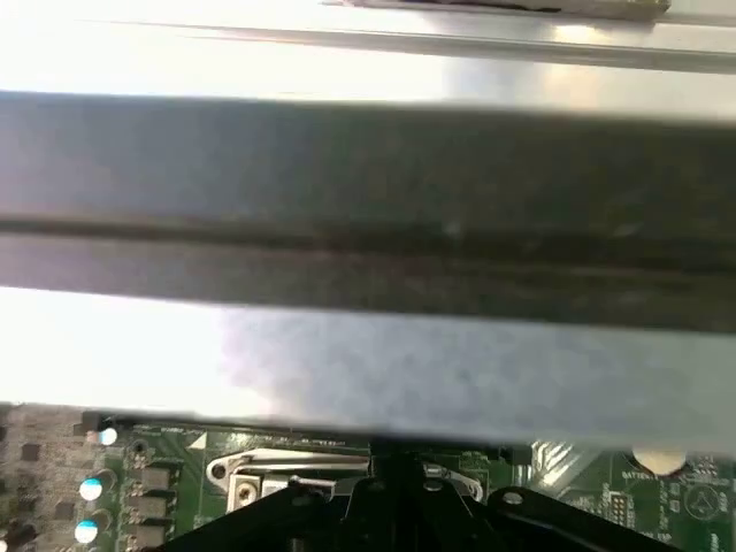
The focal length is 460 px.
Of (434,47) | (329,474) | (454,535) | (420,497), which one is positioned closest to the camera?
(454,535)

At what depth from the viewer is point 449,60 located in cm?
20.4

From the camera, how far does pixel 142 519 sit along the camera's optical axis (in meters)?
0.170

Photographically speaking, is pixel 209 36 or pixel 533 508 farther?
pixel 209 36

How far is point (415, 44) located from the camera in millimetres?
206

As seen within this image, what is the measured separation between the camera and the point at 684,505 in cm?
16.6

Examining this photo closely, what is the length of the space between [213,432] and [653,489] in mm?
165

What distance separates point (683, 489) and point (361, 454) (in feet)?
0.391

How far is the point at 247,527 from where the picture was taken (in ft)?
0.295

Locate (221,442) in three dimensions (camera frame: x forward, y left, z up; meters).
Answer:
(0.171, 0.054, -0.061)

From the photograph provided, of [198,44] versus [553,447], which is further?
[198,44]

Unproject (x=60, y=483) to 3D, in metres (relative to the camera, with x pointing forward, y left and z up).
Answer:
(0.173, 0.117, -0.077)

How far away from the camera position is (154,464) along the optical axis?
172mm

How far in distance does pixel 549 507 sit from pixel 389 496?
0.117ft

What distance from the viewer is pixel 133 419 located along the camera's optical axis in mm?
169

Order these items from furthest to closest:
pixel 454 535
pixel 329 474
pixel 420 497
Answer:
1. pixel 329 474
2. pixel 420 497
3. pixel 454 535

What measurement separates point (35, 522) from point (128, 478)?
39 millimetres

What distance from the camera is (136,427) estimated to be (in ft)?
0.564

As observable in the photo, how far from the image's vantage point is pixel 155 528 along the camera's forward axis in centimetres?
16.8

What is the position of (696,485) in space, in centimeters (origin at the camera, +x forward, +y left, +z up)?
(16.6, -12.2, -7.5)

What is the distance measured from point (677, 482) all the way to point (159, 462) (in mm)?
194

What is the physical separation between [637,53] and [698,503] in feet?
0.613

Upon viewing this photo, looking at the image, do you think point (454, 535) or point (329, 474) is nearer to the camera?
point (454, 535)
